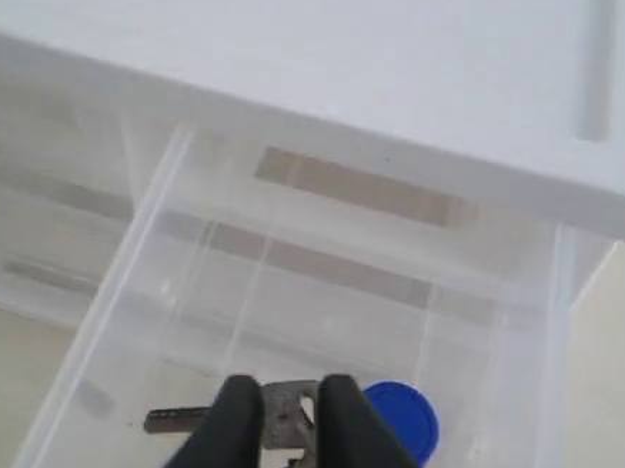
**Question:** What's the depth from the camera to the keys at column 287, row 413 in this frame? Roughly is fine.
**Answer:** Around 24 centimetres.

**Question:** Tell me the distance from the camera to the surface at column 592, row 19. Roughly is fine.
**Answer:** Around 26 centimetres.

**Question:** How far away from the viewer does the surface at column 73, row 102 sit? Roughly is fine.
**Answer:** Around 26 centimetres.

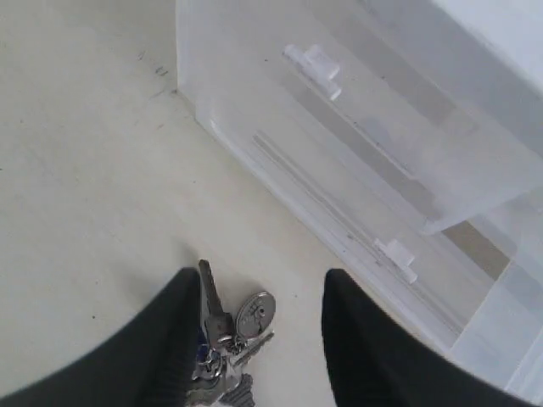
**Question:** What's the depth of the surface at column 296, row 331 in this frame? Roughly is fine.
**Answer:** Around 30 centimetres.

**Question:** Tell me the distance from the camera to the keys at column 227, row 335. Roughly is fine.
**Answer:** Around 29 centimetres.

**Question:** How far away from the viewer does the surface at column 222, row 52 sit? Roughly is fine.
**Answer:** Around 23 centimetres.

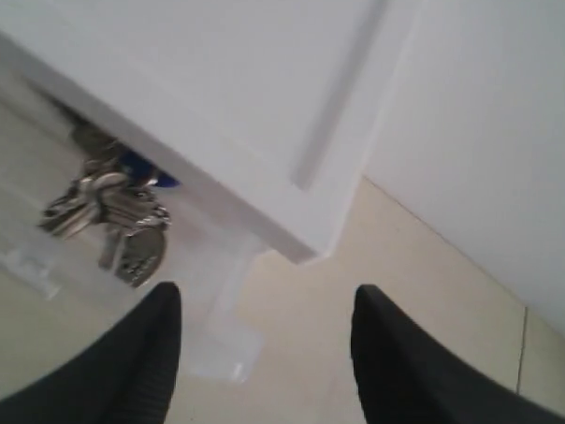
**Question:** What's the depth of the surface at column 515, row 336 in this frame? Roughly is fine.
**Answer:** Around 59 centimetres.

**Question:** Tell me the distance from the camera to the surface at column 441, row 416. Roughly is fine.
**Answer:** Around 7 centimetres.

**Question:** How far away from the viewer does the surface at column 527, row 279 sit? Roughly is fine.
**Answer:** Around 58 centimetres.

